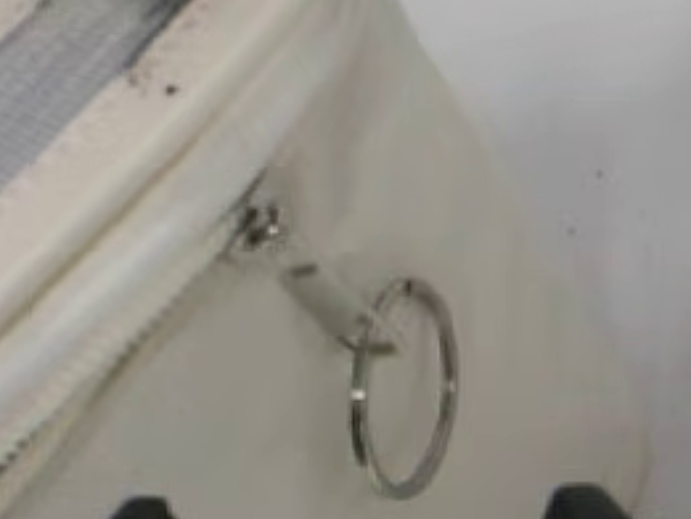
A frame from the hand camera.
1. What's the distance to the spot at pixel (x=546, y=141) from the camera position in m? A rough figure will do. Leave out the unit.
0.28
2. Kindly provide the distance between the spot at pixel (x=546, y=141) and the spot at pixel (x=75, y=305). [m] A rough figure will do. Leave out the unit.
0.18
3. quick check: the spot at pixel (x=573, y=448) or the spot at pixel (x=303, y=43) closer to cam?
spot at pixel (x=303, y=43)
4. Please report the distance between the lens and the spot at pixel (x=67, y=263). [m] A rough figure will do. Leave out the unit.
0.13
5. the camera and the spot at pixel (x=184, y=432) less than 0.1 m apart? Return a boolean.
false
